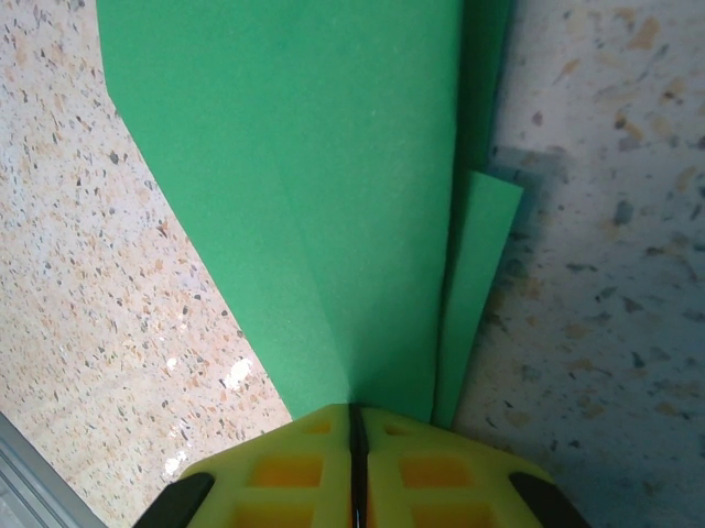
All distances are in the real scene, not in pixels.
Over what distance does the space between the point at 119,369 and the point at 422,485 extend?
0.405ft

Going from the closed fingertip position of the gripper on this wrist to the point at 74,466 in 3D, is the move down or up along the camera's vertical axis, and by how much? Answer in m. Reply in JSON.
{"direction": "down", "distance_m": 0.063}

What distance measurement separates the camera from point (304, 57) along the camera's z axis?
0.232 feet

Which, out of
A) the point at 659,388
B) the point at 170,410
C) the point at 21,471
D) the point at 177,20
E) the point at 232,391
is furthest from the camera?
the point at 21,471

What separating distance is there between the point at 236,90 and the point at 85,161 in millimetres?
69

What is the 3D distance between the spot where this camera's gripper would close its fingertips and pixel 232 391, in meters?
0.041

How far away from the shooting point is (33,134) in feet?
0.442

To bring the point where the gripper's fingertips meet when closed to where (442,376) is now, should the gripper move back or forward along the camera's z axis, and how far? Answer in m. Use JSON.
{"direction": "back", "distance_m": 0.017}

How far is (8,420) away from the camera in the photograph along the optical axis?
0.256 metres

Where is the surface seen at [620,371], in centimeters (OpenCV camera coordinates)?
(3.8, 1.5, 6.1)

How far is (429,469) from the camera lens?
0.070 metres

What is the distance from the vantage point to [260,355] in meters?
0.103

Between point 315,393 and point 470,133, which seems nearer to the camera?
point 470,133

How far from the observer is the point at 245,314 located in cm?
10.1

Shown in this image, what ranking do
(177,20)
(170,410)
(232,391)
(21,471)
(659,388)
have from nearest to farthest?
(659,388) < (177,20) < (232,391) < (170,410) < (21,471)

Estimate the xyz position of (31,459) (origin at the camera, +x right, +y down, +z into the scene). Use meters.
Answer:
(-0.191, 0.113, 0.252)

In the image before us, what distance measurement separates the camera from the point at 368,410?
0.279 feet

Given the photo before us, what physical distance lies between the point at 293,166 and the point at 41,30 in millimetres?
94

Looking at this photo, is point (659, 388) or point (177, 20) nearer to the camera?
point (659, 388)

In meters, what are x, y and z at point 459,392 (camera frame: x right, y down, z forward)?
(0.019, 0.022, 0.076)

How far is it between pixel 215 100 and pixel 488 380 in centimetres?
7.4

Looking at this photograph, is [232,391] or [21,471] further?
[21,471]

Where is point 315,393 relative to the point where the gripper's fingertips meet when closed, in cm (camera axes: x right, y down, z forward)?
(-1.0, -0.7, 0.3)

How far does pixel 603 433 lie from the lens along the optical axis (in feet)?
0.215

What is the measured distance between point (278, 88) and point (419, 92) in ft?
0.091

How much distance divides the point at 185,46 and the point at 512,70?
0.209 feet

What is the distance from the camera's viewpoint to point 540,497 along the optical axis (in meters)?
0.056
